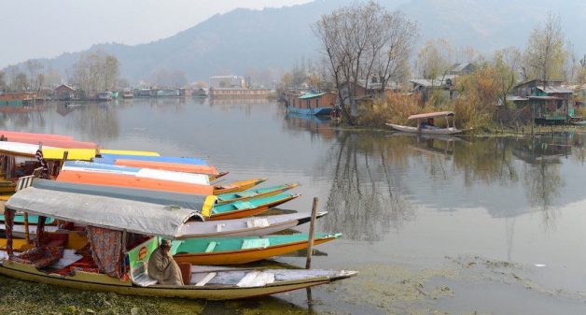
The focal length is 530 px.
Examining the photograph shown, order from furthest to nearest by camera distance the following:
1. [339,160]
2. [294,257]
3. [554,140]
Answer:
[554,140] → [339,160] → [294,257]

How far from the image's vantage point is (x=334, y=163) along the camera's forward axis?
3472cm

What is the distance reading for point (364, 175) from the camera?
99.0 ft

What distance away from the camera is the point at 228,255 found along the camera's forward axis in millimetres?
14438

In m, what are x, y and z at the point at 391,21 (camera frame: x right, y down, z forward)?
(11.31, -15.65, 61.03)

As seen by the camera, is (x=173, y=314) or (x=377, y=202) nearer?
(x=173, y=314)

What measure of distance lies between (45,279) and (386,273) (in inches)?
353

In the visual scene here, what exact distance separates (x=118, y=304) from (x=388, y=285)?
22.5ft

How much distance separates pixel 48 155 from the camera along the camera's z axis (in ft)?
66.7

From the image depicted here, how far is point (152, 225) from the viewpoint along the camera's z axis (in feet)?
38.4

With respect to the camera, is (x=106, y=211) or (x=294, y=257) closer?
(x=106, y=211)

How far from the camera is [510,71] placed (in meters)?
60.3

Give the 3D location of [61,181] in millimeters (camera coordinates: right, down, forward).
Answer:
(-6415, 671, 14695)

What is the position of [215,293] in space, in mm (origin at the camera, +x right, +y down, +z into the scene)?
(-1762, 3060, 12016)

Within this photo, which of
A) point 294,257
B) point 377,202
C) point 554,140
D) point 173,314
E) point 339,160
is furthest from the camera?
point 554,140

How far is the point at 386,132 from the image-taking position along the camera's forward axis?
172 feet

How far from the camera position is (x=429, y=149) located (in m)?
40.5

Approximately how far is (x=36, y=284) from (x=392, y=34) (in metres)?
54.3

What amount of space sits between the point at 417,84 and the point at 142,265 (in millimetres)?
60806

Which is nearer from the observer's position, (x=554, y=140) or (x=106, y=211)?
(x=106, y=211)

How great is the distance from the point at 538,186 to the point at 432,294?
16.5 meters

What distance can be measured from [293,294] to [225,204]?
22.4 ft

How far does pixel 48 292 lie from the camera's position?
12703 millimetres
